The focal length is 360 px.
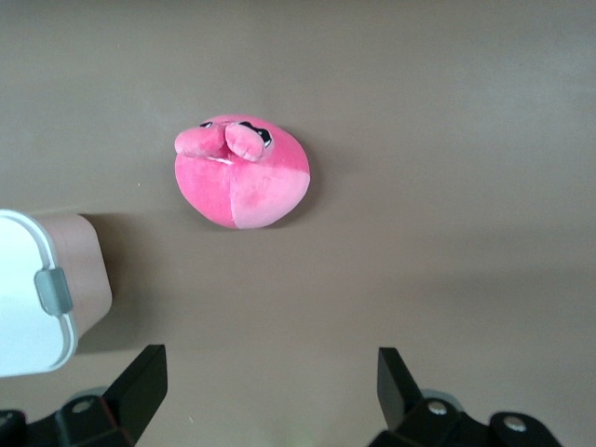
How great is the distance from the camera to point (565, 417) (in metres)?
0.61

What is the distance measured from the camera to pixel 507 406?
2.014ft

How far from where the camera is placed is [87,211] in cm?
62.2

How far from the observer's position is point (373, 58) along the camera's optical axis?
53.2cm

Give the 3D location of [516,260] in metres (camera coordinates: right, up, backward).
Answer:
(0.342, -0.056, -0.567)

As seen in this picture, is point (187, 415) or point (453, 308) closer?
point (453, 308)

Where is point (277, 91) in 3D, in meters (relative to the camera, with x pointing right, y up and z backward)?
(-0.035, 0.205, -0.554)

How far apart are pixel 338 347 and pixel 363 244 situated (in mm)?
189

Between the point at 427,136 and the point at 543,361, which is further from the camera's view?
the point at 543,361

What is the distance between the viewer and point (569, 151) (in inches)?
20.86

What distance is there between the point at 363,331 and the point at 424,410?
1.739ft

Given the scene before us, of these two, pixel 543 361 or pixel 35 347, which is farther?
pixel 543 361

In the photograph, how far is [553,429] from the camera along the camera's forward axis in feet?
2.01

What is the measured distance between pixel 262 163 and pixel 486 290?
16.35 inches

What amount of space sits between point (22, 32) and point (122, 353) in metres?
0.57

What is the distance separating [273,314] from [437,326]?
277 mm

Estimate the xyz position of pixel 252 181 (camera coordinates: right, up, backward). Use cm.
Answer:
(-6.0, 5.5, -45.3)

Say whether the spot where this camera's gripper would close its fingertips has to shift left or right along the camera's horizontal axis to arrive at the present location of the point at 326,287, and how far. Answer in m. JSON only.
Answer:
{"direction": "right", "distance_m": 0.054}

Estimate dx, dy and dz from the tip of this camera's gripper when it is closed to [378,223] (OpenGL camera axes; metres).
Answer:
(0.136, 0.061, -0.414)

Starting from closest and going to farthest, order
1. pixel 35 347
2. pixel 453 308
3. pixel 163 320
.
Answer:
pixel 35 347 < pixel 453 308 < pixel 163 320

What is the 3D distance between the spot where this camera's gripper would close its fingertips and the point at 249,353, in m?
0.52

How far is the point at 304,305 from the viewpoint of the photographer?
2.021 feet

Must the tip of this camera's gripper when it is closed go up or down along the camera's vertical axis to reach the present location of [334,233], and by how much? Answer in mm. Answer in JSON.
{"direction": "up", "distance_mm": 46}

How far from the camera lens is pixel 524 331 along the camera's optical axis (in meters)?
0.59

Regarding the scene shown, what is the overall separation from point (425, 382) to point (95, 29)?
79.6cm

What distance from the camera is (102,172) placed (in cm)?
60.6

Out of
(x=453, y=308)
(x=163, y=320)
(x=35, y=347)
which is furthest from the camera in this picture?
(x=163, y=320)
